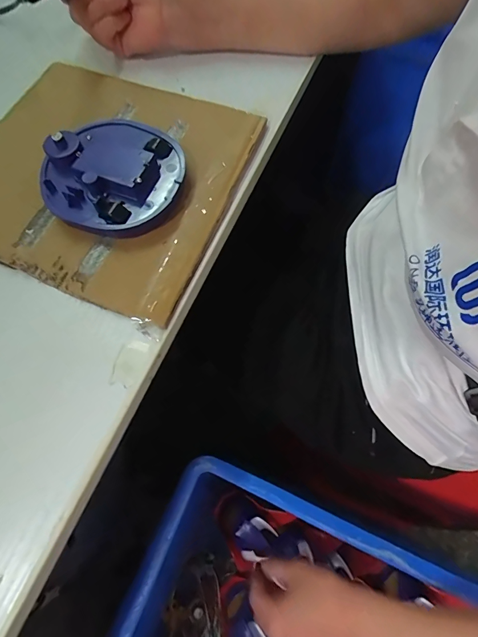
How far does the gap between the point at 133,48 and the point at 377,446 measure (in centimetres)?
46.1

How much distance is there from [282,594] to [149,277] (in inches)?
12.55

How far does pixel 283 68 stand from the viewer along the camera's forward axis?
0.356 m

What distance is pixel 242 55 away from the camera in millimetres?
359

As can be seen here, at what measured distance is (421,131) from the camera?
0.831 ft

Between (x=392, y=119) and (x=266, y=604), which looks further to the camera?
(x=392, y=119)

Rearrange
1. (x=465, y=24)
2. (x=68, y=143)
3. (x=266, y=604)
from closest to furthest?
(x=465, y=24), (x=68, y=143), (x=266, y=604)

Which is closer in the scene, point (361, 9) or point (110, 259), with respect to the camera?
point (110, 259)

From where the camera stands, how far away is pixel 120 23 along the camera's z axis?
334 mm

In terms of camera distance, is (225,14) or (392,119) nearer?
(225,14)

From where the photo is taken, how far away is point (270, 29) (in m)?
0.354

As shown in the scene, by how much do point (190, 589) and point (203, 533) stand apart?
6.8 centimetres

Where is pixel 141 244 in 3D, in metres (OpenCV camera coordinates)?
(-0.075, -0.058, 0.275)

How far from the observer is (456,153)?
20.8 centimetres

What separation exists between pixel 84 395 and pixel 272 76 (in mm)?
408

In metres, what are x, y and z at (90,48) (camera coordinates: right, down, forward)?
(-0.155, -0.282, 0.371)

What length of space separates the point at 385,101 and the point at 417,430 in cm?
50.2

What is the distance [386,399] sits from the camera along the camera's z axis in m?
0.297

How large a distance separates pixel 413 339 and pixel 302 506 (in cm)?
18.7

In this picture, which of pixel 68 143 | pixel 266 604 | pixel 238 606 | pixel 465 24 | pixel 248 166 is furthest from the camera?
pixel 238 606

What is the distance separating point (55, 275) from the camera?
0.864ft

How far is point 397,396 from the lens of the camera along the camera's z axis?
29.2 centimetres

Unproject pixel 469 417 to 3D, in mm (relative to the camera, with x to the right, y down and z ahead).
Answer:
(178, 77, 275)
